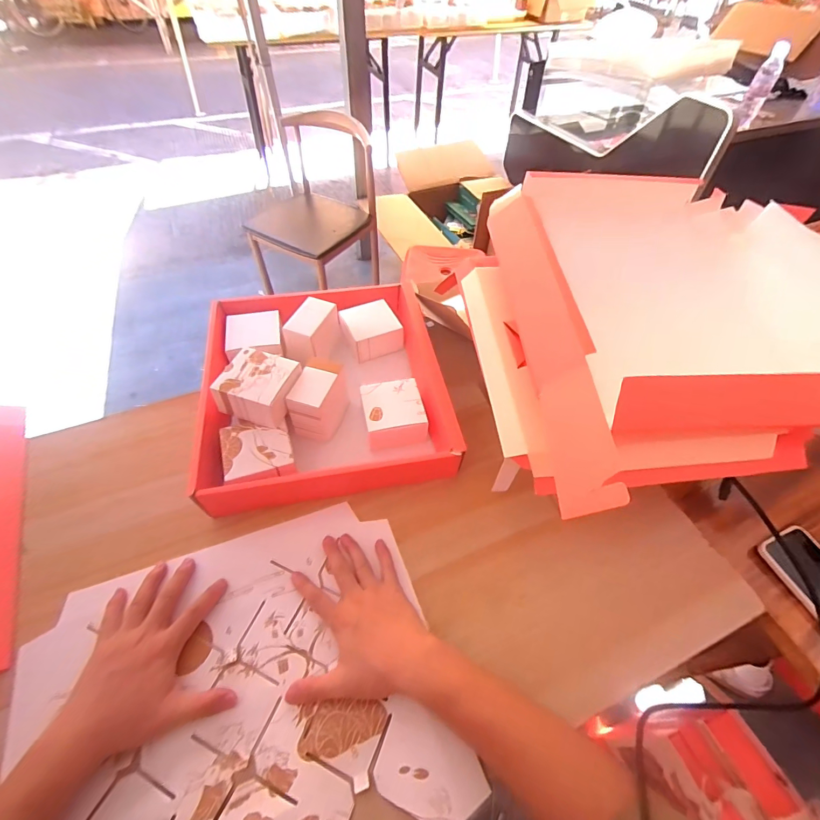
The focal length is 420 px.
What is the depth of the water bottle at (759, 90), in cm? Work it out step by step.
Edges: (787, 40), (738, 131)
Actual size ≈ 30.6 cm
Size in pixels = √((787 - 738)² + (131 - 40)²) = 103 px
Depth = focal length · actual size / size in pixels = 420 · 30.6 / 103 = 124.8 cm
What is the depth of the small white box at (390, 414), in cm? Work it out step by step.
Edges: (390, 381), (400, 447)
Actual size ≈ 10.1 cm
Size in pixels = √((400 - 390)² + (447 - 381)²) = 67 px
Depth = focal length · actual size / size in pixels = 420 · 10.1 / 67 = 63.3 cm
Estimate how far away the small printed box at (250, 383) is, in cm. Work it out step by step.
Edges: (209, 387), (286, 412)
Actual size ≈ 11.3 cm
Size in pixels = √((286 - 209)² + (412 - 387)²) = 81 px
Depth = focal length · actual size / size in pixels = 420 · 11.3 / 81 = 58.6 cm
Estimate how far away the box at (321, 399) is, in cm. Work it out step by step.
Edges: (316, 367), (316, 440)
Actual size ≈ 10.8 cm
Size in pixels = 440 - 367 = 73 px
Depth = focal length · actual size / size in pixels = 420 · 10.8 / 73 = 62.1 cm
